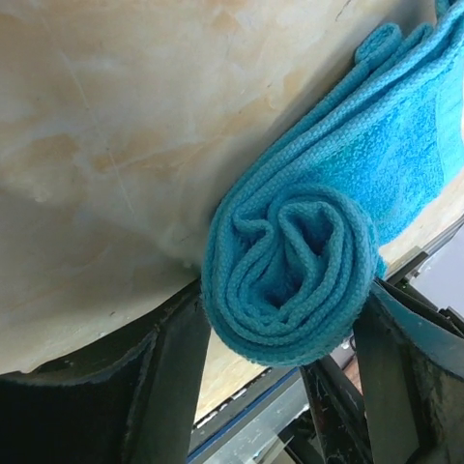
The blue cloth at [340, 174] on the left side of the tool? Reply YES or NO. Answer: NO
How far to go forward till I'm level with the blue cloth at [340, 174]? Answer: 1.8 cm
